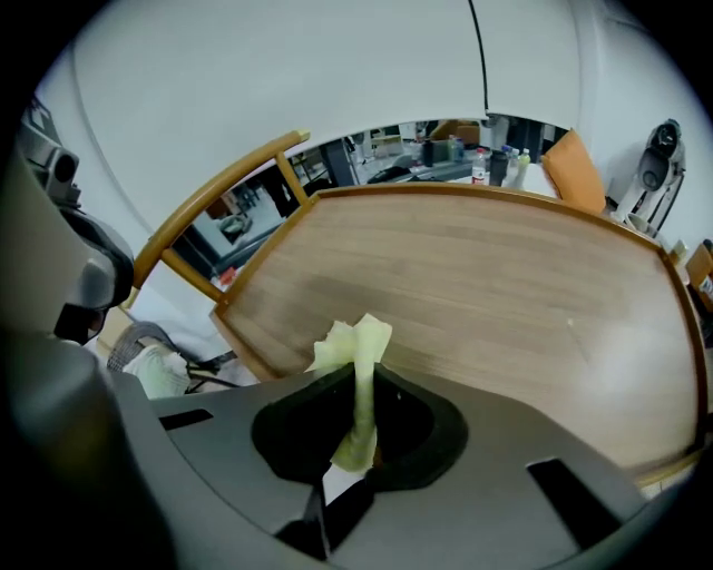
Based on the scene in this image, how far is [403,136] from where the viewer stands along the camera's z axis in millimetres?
3990

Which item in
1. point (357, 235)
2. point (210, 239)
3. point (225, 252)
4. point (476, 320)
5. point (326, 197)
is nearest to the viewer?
point (476, 320)

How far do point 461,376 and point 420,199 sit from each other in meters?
0.219

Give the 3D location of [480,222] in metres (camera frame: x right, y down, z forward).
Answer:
(0.133, -0.071, 0.163)

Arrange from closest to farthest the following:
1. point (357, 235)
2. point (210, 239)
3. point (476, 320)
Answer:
point (476, 320) → point (357, 235) → point (210, 239)

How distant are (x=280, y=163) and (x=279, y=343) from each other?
0.288 meters

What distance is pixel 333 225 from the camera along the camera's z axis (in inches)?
9.45

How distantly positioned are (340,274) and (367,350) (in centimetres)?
9.7

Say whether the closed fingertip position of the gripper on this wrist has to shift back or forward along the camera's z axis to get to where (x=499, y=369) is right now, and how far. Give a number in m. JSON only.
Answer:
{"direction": "back", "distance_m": 0.020}

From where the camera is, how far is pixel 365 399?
0.306ft

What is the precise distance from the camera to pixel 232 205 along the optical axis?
2.775 metres

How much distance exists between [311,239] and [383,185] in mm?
143

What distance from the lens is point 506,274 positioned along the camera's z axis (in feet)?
0.398

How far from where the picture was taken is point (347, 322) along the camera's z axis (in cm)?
14.2

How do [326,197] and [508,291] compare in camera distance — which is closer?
[508,291]

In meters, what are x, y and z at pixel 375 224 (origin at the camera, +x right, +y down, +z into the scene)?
(0.016, -0.078, 0.212)

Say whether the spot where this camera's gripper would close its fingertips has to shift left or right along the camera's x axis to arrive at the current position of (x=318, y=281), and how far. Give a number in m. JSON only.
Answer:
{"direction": "left", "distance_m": 0.043}

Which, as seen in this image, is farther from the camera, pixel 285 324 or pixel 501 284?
pixel 285 324

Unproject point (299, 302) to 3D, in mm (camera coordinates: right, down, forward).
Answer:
(-69, 19, 171)

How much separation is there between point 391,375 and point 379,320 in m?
0.055

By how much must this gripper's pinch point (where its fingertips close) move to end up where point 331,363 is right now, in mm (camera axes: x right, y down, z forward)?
(-17, 6, 11)

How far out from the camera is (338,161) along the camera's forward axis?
60.7cm

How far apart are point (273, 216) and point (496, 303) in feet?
10.408

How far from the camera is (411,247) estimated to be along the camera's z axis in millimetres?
171

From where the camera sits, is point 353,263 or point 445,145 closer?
point 353,263

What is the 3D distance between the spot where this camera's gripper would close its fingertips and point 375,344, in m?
0.022

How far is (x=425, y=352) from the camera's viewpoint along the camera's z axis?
0.110 m
